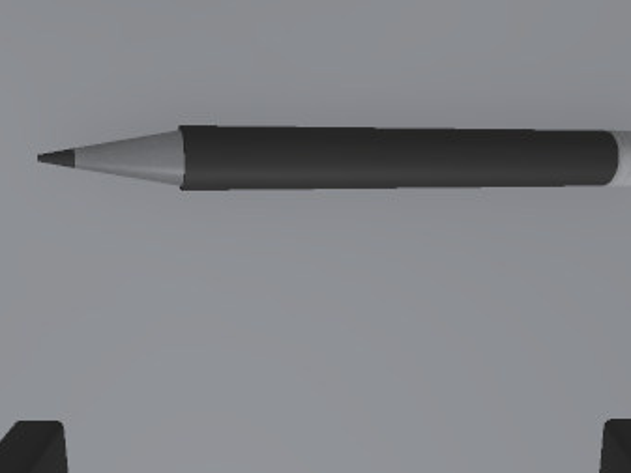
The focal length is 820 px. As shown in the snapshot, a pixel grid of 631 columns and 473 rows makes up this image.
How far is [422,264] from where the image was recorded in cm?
17.6

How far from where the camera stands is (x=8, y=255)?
152 mm

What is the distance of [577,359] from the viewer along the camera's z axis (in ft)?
0.647

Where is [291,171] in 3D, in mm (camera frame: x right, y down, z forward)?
(-4, -12, 149)

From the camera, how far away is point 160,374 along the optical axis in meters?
0.168

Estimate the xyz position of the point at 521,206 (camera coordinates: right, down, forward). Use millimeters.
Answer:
(45, -6, 179)

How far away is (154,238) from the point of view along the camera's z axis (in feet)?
0.519

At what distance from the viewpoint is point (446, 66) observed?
0.163 meters

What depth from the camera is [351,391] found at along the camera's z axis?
18.2 centimetres

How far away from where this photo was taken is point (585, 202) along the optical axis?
0.183 metres

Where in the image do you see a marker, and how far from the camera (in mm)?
(375, 157), 153 mm
